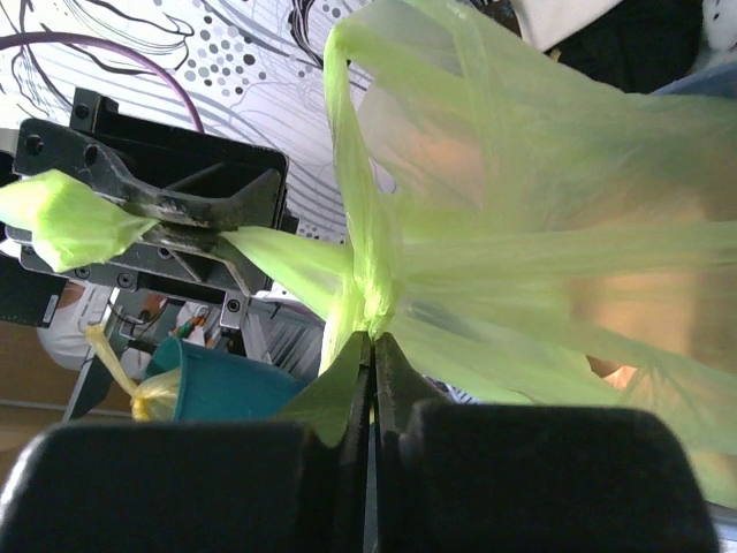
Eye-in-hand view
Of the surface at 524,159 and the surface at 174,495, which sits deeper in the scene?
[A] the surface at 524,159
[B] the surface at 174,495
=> [A] the surface at 524,159
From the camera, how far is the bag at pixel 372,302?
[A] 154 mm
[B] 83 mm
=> [A] 154 mm
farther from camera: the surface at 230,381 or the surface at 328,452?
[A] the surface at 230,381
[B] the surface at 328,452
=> [A] the surface at 230,381
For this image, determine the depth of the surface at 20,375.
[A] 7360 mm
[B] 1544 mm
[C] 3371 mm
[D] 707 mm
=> [B] 1544 mm
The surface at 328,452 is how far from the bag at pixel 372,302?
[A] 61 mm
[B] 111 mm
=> [B] 111 mm
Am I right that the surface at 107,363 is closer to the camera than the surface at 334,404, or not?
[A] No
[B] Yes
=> [A] No
